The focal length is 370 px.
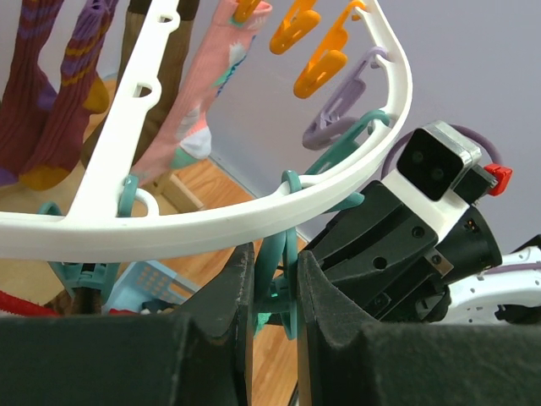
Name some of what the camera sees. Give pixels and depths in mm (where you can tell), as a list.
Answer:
- lilac clip (341,111)
- teal clip (279,283): 145 mm

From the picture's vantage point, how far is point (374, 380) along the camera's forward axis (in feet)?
0.113

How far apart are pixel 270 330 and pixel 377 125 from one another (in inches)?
23.81

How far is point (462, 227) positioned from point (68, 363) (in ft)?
1.023

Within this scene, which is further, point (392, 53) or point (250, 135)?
point (250, 135)

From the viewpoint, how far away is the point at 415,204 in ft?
0.813

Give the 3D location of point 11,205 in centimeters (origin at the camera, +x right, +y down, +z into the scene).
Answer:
(-39.4, 0.4, 55.8)

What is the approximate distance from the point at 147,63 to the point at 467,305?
0.401m

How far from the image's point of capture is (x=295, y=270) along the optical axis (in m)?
0.132

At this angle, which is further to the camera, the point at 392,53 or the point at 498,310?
the point at 498,310

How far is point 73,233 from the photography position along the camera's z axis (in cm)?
9.7

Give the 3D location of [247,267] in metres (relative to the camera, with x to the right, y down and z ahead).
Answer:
(-0.007, 0.020, 0.114)

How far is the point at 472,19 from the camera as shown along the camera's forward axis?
0.581m

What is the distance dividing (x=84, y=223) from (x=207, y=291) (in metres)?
0.038

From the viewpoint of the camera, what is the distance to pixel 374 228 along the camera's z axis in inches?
9.32

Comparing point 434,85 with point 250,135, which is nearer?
point 434,85

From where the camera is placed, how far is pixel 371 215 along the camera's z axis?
0.784 ft

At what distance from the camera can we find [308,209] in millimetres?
121
